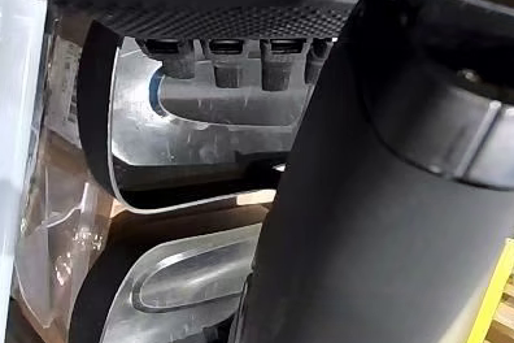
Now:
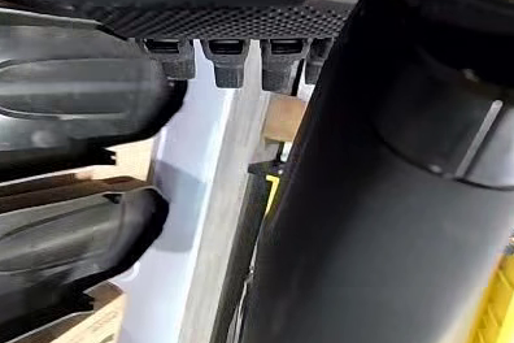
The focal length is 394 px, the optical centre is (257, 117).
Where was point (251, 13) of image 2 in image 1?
on the gripper
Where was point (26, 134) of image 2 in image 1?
[194, 147]
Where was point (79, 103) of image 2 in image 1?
[249, 112]
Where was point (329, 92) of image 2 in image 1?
on the gripper
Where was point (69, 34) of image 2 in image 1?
hidden
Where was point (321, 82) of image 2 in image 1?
on the gripper
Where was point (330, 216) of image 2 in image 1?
on the gripper
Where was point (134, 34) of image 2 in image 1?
on the gripper
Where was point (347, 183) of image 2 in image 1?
on the gripper
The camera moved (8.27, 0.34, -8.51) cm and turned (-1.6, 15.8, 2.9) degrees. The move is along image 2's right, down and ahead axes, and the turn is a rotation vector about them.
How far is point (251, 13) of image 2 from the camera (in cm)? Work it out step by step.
In image 1: it moves with the camera, so can't triangulate
Depth ≈ 8.0 cm
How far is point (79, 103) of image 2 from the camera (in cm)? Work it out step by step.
In image 1: (249, 112)
Lens distortion: small
With the camera's turn undone = (249, 112) rotated by (1.6, -15.8, -2.9) degrees = (136, 104)
Parallax in x = 136 − 79 = 57 px
Pixels from centre = 136 − 257 = -121 px
Depth = (focal length × move right − pixels from centre × move ahead) / parallax = (394 × 8.27 − (-121) × (-8.51)) / 57 = (3258.38 − 1029.71) / 57 = 2228.67 / 57 = 39.1 cm
